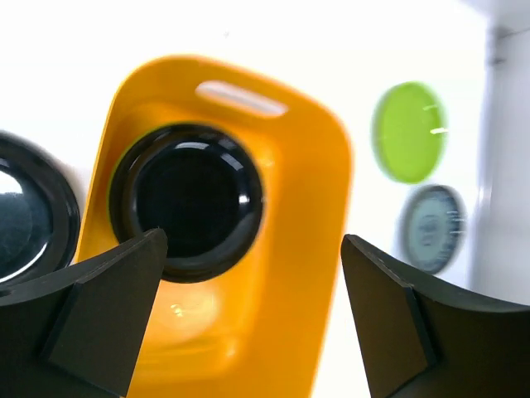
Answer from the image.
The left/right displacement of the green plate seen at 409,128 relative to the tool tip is 22.2 centimetres to the right.
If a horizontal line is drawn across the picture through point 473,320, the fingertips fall above it.
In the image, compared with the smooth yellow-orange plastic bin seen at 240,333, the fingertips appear higher.
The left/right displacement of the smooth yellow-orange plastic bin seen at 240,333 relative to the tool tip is 2.3 centimetres to the left.
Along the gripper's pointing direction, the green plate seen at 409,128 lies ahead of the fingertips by 31.6 centimetres.
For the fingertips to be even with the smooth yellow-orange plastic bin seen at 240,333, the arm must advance 4.0 centimetres.
